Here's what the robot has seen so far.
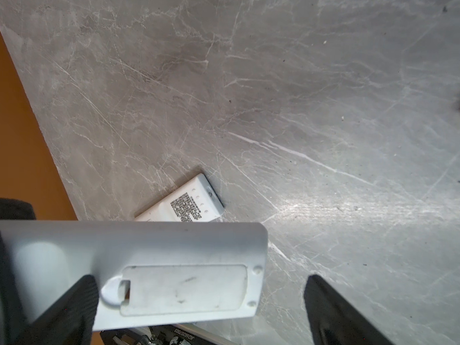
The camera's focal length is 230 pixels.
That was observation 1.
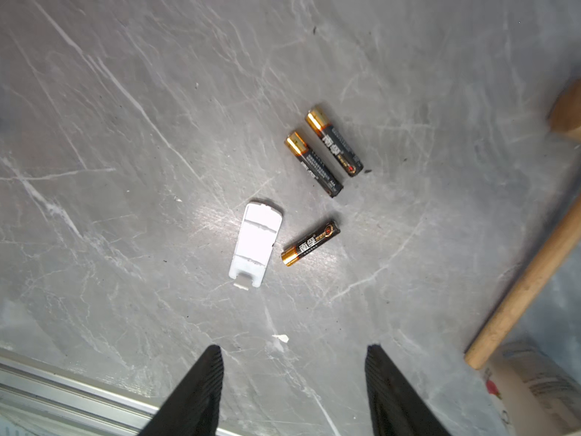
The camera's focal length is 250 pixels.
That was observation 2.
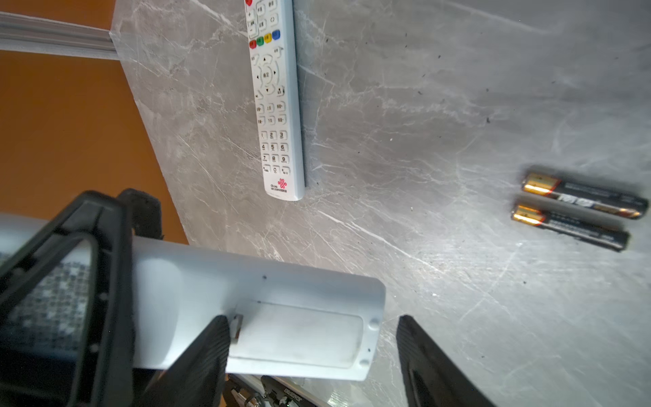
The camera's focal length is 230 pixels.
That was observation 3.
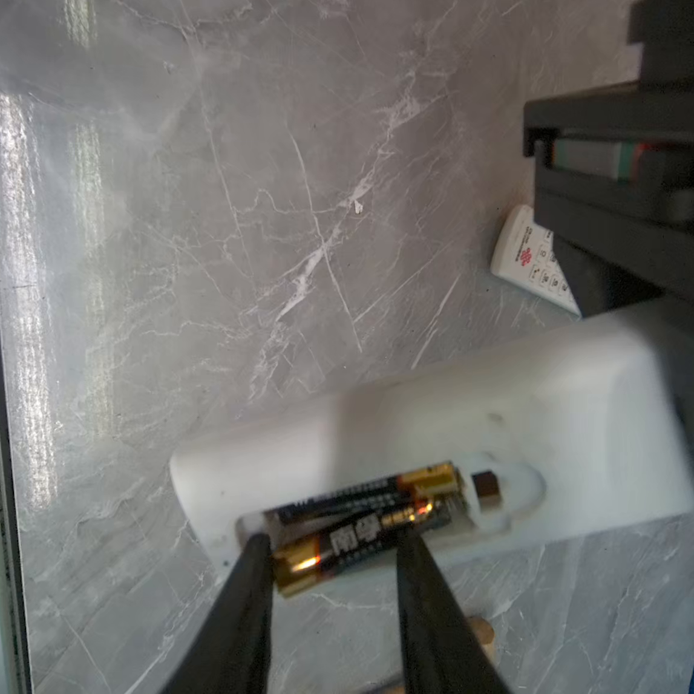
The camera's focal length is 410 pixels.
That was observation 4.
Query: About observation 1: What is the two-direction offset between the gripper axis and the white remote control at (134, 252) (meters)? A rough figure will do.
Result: Left 0.03 m, up 0.01 m
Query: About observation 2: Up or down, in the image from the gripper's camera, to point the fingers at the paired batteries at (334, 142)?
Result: Up
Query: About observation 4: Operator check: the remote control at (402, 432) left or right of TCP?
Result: Right
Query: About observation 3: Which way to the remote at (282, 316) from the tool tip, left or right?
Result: Left
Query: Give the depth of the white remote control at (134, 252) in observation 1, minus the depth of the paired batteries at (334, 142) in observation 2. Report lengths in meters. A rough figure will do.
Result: -0.04 m
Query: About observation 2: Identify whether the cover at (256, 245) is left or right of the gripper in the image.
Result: Left
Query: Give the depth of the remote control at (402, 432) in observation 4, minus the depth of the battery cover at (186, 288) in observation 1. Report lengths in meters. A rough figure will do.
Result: -0.02 m
